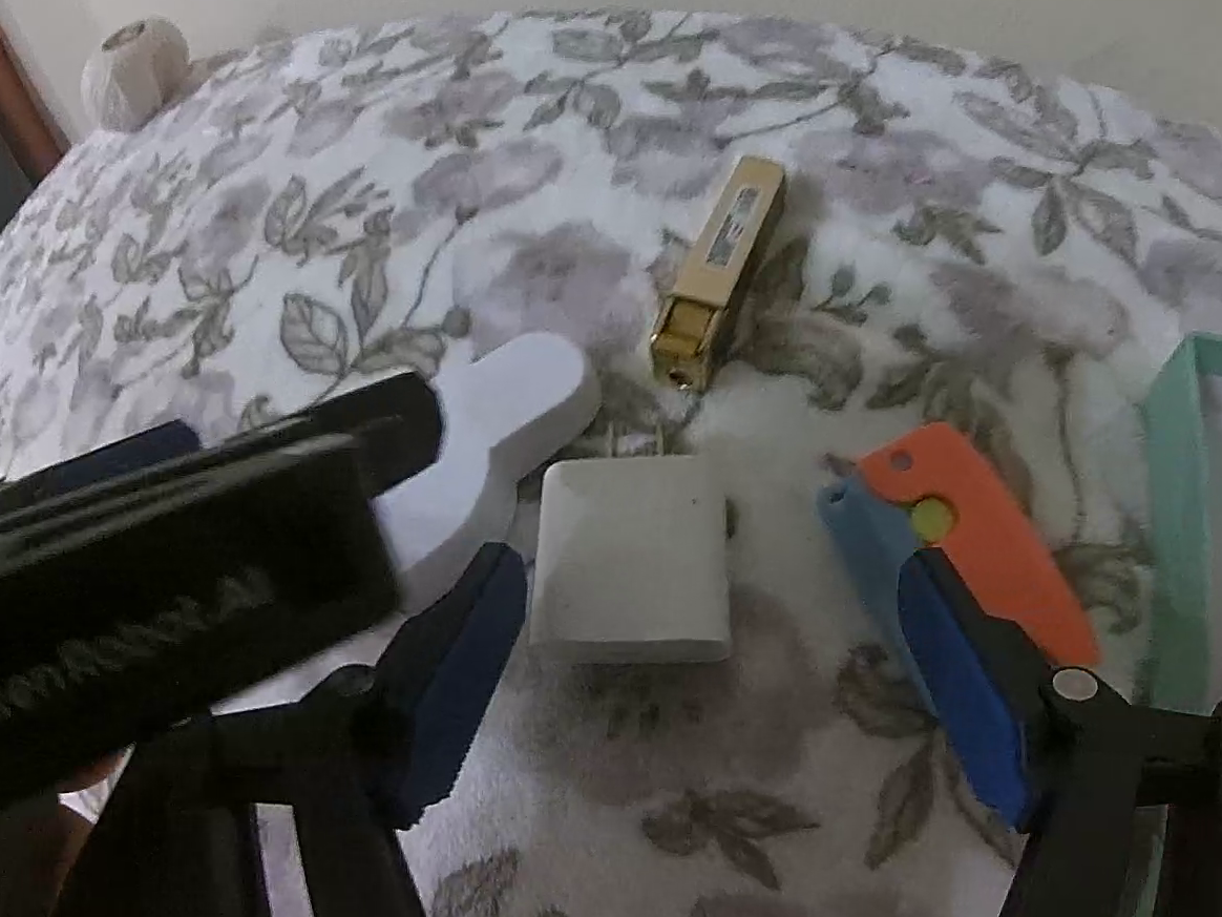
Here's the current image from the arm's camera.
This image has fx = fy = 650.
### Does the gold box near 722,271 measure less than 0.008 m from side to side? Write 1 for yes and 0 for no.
0

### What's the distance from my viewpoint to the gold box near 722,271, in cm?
17.5 cm

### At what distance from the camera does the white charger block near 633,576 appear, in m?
0.125 m

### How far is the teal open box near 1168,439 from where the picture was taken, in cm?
13.8 cm

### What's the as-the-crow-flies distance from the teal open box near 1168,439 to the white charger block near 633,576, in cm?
13.9 cm

